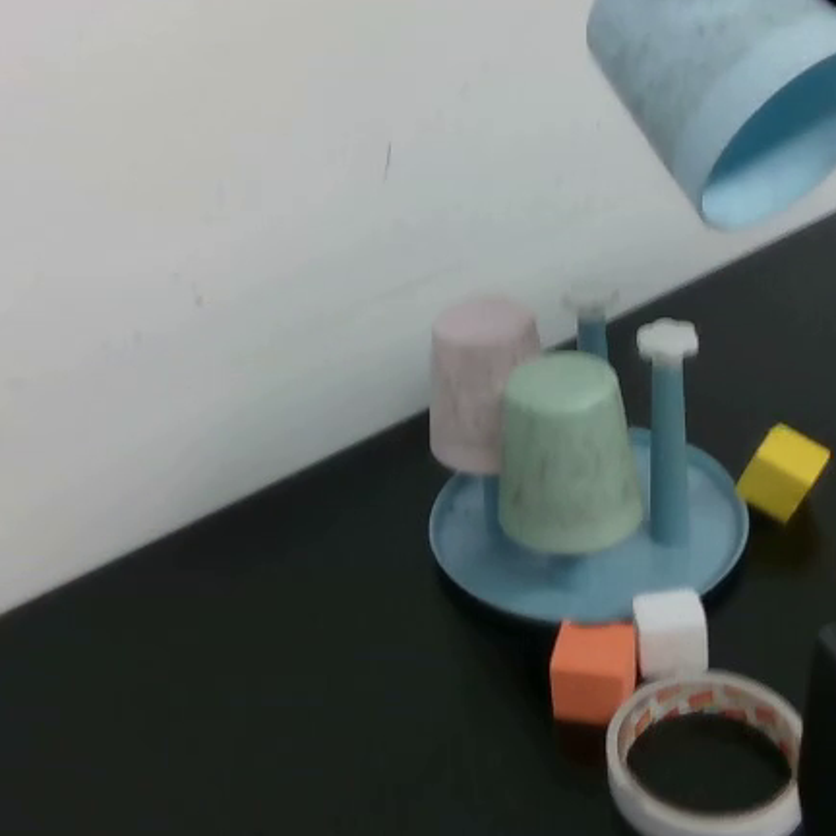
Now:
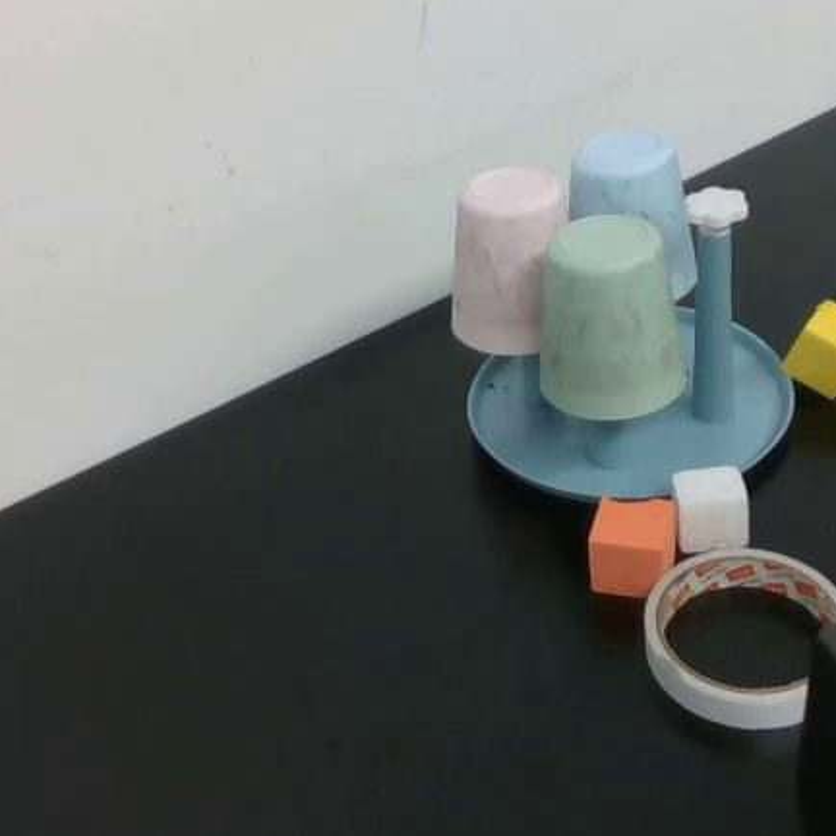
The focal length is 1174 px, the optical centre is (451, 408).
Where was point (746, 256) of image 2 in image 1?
[699, 381]
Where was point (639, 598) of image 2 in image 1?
[601, 725]
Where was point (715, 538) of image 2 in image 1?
[674, 663]
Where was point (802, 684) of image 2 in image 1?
[765, 810]
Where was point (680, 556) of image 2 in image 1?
[640, 681]
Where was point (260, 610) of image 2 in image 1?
[221, 739]
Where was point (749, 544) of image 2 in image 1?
[709, 669]
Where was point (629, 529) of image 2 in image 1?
[590, 655]
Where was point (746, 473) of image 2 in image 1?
[703, 596]
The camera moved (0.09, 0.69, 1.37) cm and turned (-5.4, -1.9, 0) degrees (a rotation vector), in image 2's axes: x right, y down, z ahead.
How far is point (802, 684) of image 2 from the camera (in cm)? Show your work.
In image 1: (765, 810)
Lens distortion: small
With the camera's turn undone = (765, 810) rotated by (5.4, 1.9, 0) degrees = (798, 693)
Shift in y = 693 − 684 = 9 px, too small to triangulate
Depth ≈ 53.1 cm
